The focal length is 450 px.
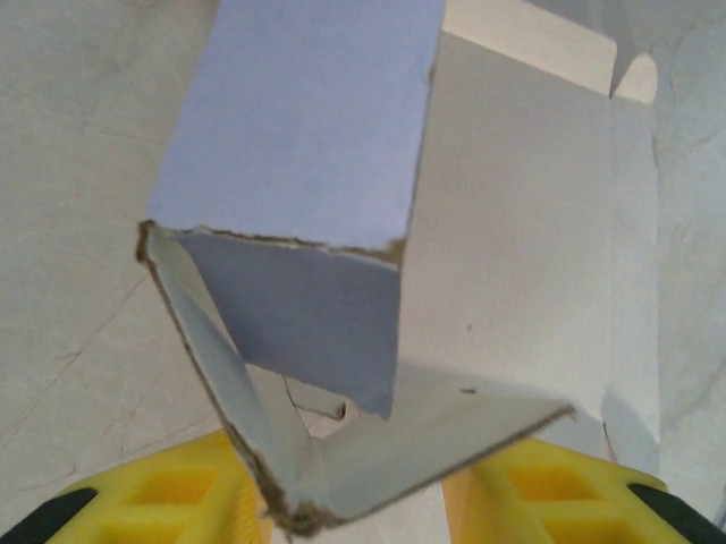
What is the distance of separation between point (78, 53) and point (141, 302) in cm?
11.0

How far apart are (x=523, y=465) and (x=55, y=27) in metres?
0.233

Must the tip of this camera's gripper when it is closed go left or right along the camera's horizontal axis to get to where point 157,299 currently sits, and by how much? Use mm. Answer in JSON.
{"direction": "left", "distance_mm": 77}

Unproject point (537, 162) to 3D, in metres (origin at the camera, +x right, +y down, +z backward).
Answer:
(0.097, -0.060, -0.239)

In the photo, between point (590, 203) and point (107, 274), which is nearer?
point (107, 274)

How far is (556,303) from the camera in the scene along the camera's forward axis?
220 mm

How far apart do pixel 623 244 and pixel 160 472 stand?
251 millimetres

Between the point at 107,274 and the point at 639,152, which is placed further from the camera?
the point at 639,152

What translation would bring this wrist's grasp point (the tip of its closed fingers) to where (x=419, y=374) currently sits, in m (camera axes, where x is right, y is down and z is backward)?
(0.026, 0.008, -0.099)

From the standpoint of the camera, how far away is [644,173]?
0.260 m

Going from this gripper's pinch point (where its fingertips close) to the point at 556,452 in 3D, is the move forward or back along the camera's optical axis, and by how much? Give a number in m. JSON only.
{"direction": "back", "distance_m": 0.020}

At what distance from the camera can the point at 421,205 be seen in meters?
0.212

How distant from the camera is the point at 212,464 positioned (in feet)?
0.231

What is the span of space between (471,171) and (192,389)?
0.164m

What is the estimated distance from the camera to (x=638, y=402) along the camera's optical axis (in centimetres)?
21.9

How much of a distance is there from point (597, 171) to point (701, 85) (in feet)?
0.413

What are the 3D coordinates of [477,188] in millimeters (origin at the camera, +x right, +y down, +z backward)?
(61, -43, -224)

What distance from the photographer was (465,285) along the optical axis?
0.209 meters

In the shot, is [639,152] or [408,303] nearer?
[408,303]

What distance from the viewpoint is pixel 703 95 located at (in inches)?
11.56

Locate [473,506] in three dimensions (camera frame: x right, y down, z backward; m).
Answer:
(0.019, 0.037, -0.071)

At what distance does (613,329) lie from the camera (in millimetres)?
226

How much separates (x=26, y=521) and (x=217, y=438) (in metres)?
0.029

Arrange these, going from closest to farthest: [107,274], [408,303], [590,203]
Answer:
1. [107,274]
2. [408,303]
3. [590,203]

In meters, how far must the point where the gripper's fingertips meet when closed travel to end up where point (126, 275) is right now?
0.122

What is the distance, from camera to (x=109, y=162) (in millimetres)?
178

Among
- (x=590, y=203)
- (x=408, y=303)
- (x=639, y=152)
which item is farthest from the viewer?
(x=639, y=152)
